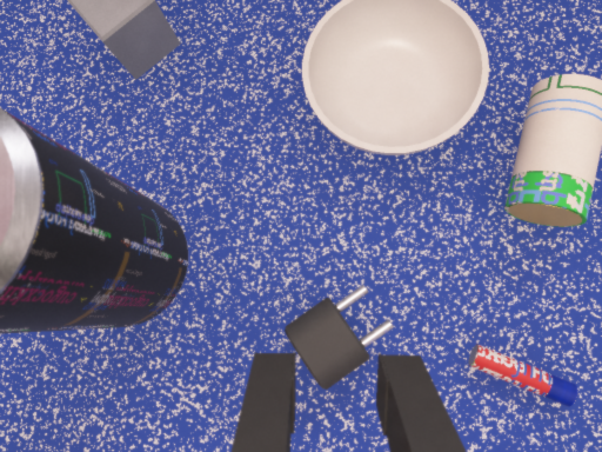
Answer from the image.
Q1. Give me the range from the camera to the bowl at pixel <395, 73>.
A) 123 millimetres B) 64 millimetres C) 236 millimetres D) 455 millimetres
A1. C) 236 millimetres

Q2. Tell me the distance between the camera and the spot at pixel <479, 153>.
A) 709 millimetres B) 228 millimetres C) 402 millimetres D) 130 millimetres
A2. B) 228 millimetres

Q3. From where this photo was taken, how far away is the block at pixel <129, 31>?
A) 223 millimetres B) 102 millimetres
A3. A) 223 millimetres

